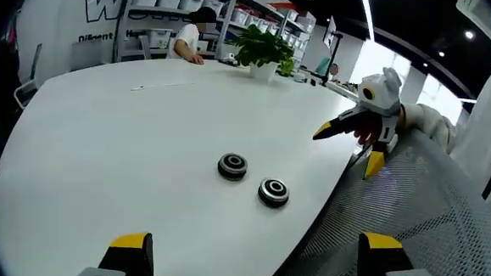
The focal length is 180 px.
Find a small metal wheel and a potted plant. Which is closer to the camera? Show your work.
Small metal wheel: at (231, 166), depth: about 25.4 cm
Potted plant: at (263, 51), depth: about 81.0 cm
Depths: 25.4 < 81.0
Answer: small metal wheel
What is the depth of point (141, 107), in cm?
35.1
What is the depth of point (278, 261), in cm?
17.2
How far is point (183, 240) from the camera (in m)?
0.160
